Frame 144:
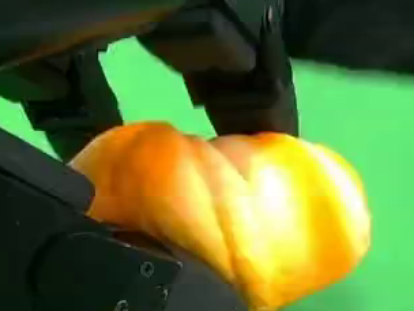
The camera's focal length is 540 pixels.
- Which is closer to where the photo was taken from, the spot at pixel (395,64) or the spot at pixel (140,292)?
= spot at pixel (140,292)
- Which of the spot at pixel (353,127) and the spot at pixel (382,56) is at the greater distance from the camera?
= spot at pixel (382,56)
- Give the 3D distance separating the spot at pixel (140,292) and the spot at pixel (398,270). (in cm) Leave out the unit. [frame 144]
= 16.7
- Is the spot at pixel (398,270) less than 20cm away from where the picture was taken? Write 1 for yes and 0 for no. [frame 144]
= 0
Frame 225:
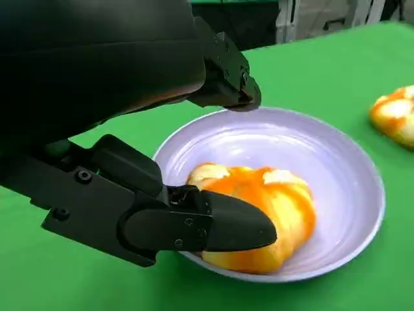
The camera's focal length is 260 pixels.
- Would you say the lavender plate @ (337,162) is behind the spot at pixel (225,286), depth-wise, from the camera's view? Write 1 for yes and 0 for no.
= 1
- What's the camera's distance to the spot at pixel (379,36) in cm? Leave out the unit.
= 53.4
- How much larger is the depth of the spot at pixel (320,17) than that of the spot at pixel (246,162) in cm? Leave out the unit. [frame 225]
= 267.8
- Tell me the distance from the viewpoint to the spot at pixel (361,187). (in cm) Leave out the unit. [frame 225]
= 21.5
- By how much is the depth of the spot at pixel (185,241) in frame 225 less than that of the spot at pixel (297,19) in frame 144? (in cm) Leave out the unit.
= 62.3
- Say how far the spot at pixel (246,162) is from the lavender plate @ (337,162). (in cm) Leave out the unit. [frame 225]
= 8.7
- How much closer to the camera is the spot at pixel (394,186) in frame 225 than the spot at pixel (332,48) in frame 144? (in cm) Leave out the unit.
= 52.1
